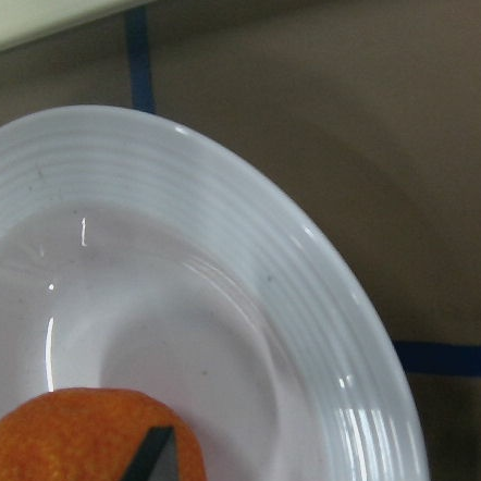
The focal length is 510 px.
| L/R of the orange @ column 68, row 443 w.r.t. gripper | left |
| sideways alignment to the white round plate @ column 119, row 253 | 7.1 cm left |
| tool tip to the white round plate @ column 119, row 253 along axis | 2.1 cm |
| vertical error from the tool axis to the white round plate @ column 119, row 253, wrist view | 5.6 cm up |
